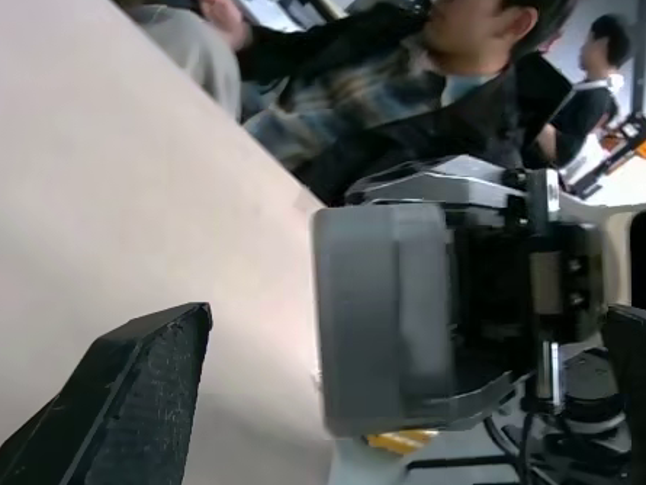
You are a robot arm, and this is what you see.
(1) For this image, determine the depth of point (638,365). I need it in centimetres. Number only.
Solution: 8.8
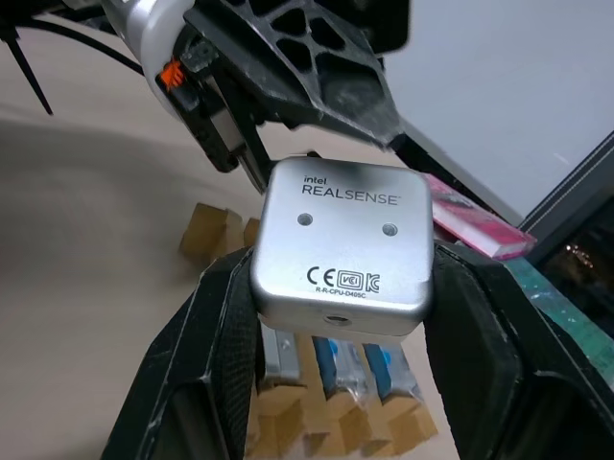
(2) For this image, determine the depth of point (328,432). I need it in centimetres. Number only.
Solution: 21.6
